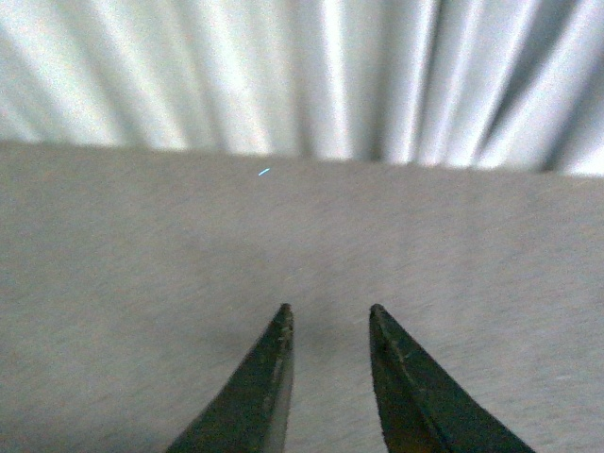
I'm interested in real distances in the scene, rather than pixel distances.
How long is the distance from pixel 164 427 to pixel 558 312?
1.198 feet

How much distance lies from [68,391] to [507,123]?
0.538 meters

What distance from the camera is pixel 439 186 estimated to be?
48.2 cm

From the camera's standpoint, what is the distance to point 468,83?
408 millimetres

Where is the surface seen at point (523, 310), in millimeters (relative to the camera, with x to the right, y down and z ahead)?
(207, 75, 349)

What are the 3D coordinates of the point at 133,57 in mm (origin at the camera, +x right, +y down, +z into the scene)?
(-223, -230, 493)

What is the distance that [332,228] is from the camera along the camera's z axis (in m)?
0.452

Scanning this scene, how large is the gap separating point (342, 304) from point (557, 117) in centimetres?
34.0

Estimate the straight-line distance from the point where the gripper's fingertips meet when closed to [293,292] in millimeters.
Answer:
298

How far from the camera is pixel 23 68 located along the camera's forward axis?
0.534 meters

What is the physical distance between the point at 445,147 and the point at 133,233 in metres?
0.419

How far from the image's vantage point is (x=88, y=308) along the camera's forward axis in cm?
40.8

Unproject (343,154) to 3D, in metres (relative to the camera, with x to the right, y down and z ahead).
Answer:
(0.060, -0.110, 0.540)

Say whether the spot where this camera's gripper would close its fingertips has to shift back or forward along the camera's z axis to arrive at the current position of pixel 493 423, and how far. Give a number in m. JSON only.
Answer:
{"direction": "back", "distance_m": 0.039}

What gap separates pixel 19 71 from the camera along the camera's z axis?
539 millimetres

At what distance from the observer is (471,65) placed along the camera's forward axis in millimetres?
392

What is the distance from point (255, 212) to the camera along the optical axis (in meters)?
0.488

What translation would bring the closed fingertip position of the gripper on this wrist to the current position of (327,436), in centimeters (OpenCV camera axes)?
(1.2, 14.0, 19.5)

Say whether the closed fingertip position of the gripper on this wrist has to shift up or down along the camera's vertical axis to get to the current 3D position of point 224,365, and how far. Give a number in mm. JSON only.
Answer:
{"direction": "down", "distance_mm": 102}

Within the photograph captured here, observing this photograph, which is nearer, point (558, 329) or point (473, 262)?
point (558, 329)

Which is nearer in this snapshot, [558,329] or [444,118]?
[558,329]

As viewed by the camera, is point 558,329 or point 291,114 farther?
point 291,114

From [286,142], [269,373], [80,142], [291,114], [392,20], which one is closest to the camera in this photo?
[269,373]

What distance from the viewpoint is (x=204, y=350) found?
359 millimetres

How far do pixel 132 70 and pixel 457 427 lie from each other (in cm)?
56.9

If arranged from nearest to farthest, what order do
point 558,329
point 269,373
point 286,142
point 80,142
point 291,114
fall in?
1. point 269,373
2. point 558,329
3. point 291,114
4. point 286,142
5. point 80,142

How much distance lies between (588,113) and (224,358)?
0.473 meters
